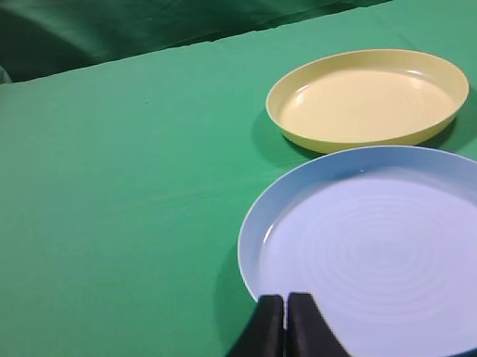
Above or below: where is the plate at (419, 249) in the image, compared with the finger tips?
The plate at (419, 249) appears above the finger tips in the image.
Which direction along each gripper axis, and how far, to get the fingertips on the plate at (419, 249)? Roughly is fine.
Move 9 centimetres to the right, 7 centimetres down and 18 centimetres forward.
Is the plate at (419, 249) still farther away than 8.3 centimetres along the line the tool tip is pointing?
Yep
